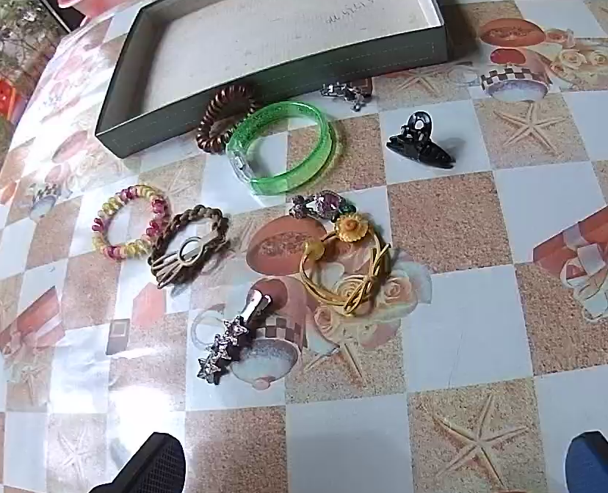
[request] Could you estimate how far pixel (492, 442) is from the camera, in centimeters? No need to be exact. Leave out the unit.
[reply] 19
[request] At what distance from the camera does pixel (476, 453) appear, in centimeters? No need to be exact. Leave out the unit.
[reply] 19
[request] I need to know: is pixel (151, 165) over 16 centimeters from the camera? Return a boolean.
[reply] True
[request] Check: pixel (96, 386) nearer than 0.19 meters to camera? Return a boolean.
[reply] False
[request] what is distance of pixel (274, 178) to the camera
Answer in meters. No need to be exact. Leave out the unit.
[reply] 0.29
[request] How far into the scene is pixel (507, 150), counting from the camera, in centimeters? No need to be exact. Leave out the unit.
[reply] 26
